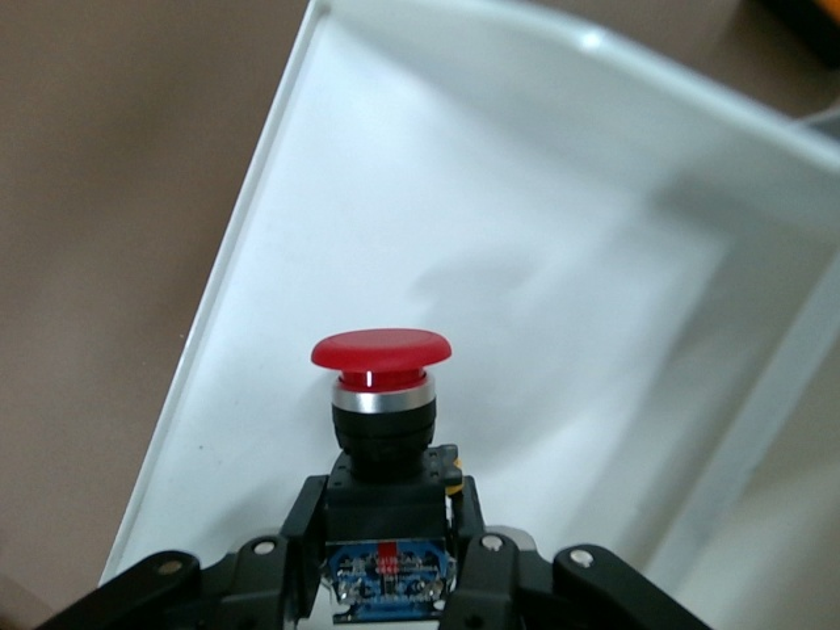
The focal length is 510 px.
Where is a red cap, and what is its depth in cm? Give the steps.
Pixel: (377, 360)
Edges: (313, 360), (442, 360)
Span in pixels = 442 - 313 = 129 px
Actual span ≈ 3.6 cm
Depth = focal length · actual span / span in pixels = 510 · 3.6 / 129 = 14.2 cm
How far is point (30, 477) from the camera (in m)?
0.380
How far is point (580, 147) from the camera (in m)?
0.192
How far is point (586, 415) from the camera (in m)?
0.206
